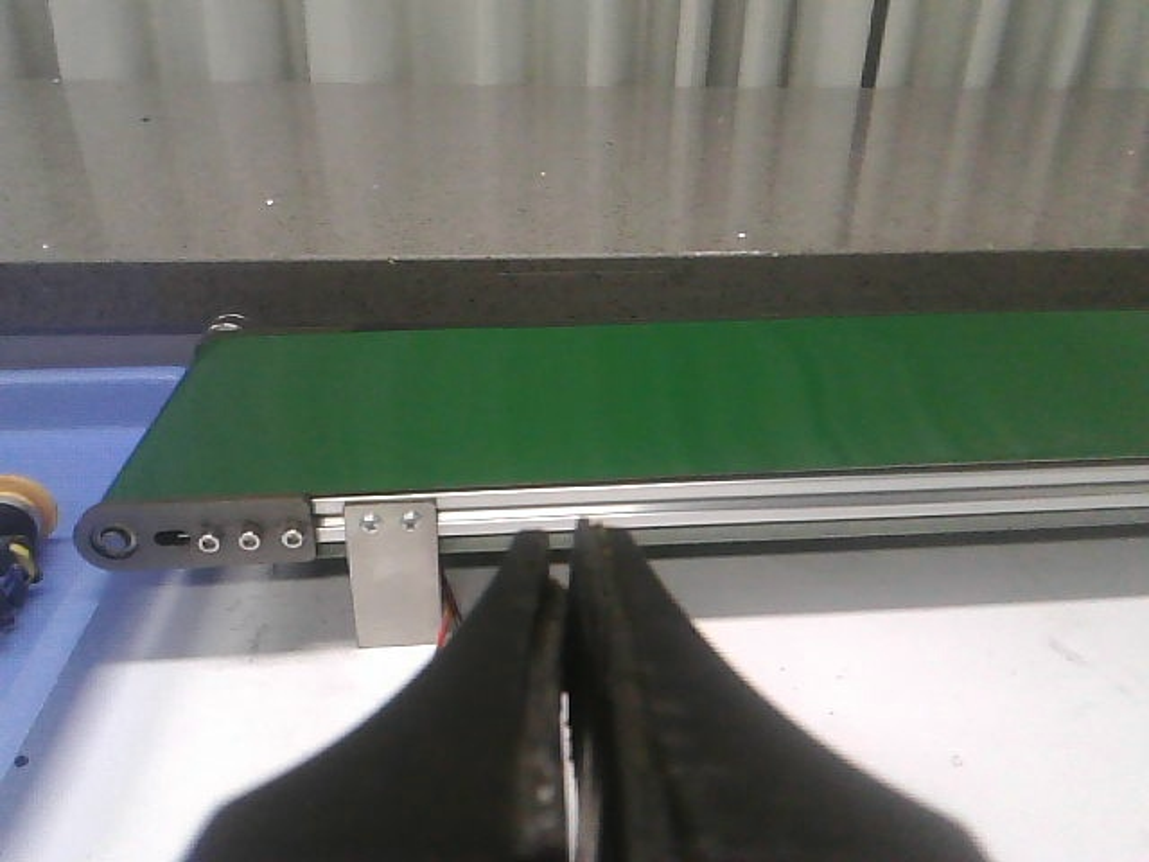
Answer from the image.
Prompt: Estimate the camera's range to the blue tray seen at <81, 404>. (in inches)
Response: Along the camera's viewing axis, the blue tray seen at <81, 404> is 19.5 in out.

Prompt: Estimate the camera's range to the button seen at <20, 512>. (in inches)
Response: Along the camera's viewing axis, the button seen at <20, 512> is 14.9 in out.

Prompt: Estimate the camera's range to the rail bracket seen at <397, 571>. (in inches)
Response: Along the camera's viewing axis, the rail bracket seen at <397, 571> is 13.3 in out.

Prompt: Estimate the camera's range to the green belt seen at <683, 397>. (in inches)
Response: Along the camera's viewing axis, the green belt seen at <683, 397> is 15.6 in out.

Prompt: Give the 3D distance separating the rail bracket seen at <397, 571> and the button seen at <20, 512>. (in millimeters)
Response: The 3D distance between the rail bracket seen at <397, 571> and the button seen at <20, 512> comes to 175 mm.

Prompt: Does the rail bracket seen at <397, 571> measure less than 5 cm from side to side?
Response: yes

